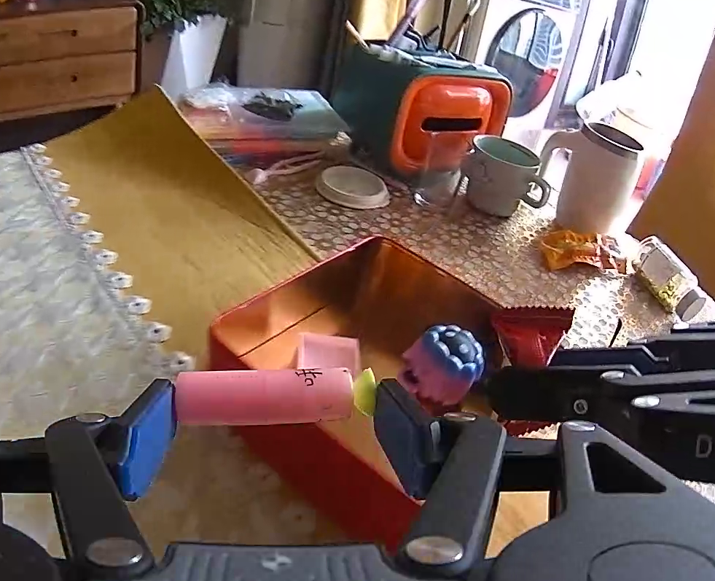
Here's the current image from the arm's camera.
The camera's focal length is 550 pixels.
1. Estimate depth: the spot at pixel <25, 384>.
Depth: 0.31 metres.
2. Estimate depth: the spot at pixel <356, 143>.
Depth: 0.67 metres.
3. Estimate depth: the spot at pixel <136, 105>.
Depth: 0.59 metres.
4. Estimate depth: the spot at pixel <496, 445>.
Depth: 0.09 metres.
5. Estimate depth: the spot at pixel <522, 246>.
Depth: 0.60 metres.
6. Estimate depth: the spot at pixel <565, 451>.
Depth: 0.09 metres.
